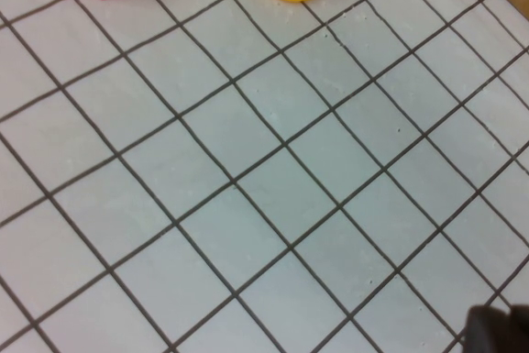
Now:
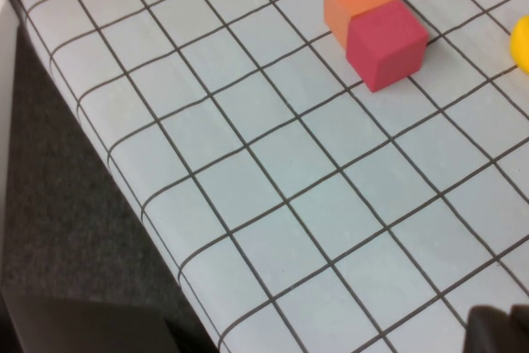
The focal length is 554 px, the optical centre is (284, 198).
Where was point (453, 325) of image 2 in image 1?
[189, 252]
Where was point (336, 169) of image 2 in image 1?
[57, 87]
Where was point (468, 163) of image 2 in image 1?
[208, 83]
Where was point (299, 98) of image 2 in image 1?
[10, 0]
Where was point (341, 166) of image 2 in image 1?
[63, 83]
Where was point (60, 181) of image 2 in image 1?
out of view
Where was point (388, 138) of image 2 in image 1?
[120, 53]
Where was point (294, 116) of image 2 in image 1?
[3, 23]
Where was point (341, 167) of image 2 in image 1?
[63, 85]
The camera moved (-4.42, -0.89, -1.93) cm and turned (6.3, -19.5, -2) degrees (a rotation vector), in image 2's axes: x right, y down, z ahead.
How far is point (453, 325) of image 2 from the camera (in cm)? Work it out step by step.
In image 1: (189, 252)
Lens distortion: small
Without the rotation = (189, 252) rotated by (-6.3, 19.5, 2) degrees = (377, 315)
Shift in x = 377 - 453 = -76 px
Pixels from centre = 377 - 284 = 93 px
Depth = (focal length · move right - pixels from centre · move ahead) / shift = (554 · (-4.42) - 93 · (-1.93)) / (-76) = (-2448.68 - (-179.49)) / (-76) = -2269.19 / (-76) = 29.9 cm
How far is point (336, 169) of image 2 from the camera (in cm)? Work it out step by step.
In image 1: (57, 87)
Lens distortion: small
Without the rotation = (57, 87) rotated by (-6.3, 19.5, 2) degrees = (262, 151)
Shift in x = 262 - 336 = -74 px
Pixels from centre = 262 - 284 = -22 px
Depth = (focal length · move right - pixels from centre · move ahead) / shift = (554 · (-4.42) - (-22) · (-1.93)) / (-74) = (-2448.68 - 42.46) / (-74) = -2491.14 / (-74) = 33.7 cm
